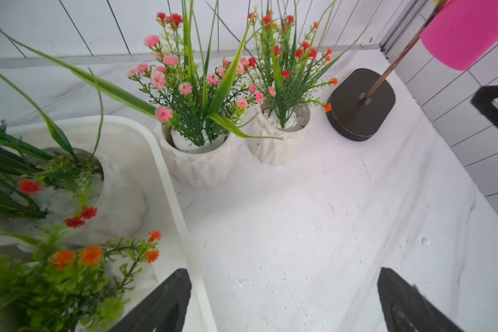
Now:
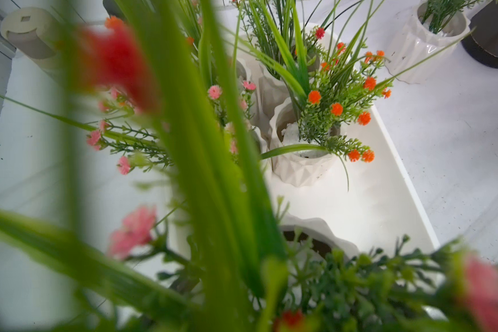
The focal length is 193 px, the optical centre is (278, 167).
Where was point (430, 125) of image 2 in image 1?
[293, 214]
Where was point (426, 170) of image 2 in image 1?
[286, 276]
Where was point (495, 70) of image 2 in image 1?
[355, 142]
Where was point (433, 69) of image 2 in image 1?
[290, 154]
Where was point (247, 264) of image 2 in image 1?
moved
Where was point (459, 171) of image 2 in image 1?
[320, 267]
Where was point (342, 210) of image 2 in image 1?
out of view
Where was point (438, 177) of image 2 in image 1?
[299, 282]
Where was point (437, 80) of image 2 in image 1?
[302, 158]
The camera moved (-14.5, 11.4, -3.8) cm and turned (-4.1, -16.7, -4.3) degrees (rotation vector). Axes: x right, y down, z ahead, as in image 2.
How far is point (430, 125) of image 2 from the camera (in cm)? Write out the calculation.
Match in image 1: (293, 214)
Lens distortion: small
Without the rotation = (293, 214) rotated by (4.1, 16.7, 4.3) degrees = (349, 205)
Shift in x = 349 − 430 = -81 px
Pixels from centre = 349 − 278 = 71 px
Depth = (focal length × move right − pixels from centre × move ahead) / shift = (193 × (-14.5) − 71 × (-3.8)) / (-81) = (-2798.5 − (-269.8)) / (-81) = -2528.7 / (-81) = 31.2 cm
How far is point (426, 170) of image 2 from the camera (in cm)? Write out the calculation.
Match in image 1: (286, 276)
Lens distortion: small, but non-square pixels can throw off triangulation
Estimated depth ≈ 28.7 cm
